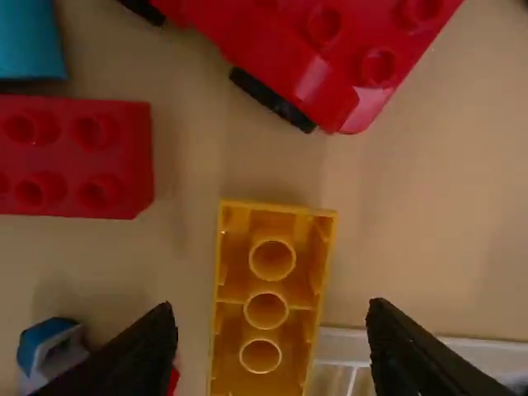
(1) how far is the red car in front of gripper along the direction its pointing
Report lengths in millimeters.
Solution: around 14mm
(2) how far away is the yellow block @ (266, 309) from the camera in this shot
Report lengths in millimeters.
Solution: around 99mm
(3) Where is the red block @ (78, 157) relative to my fingertips, in my own frame in millimeters?
Solution: 53mm left / 45mm up / 14mm forward
(4) You're trying to reach the red car. Move left or right?
Solution: right
(5) side-to-side offset of the yellow block @ (266, 309) from fingertips
Report lengths in millimeters.
Solution: 2mm left
